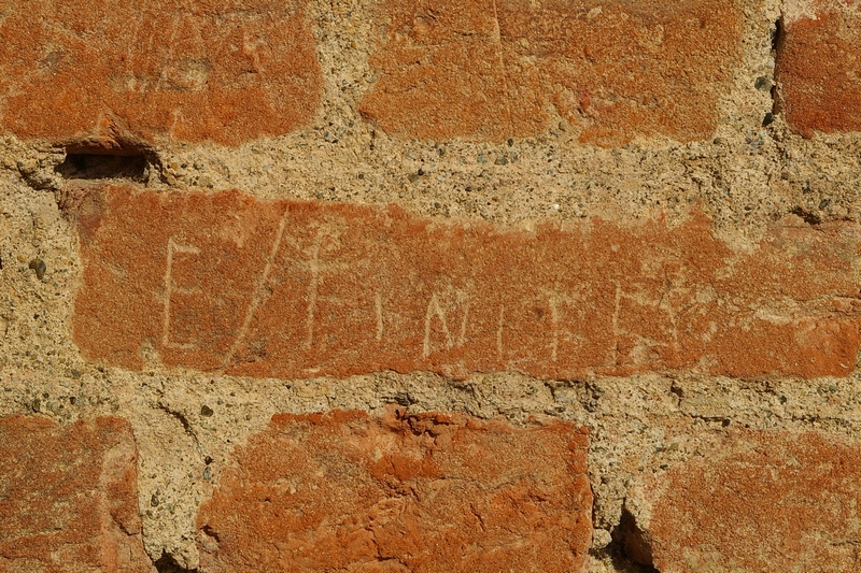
From the camera, how far is the red brick near [401, 498] in inches? A rough figure will do.
16
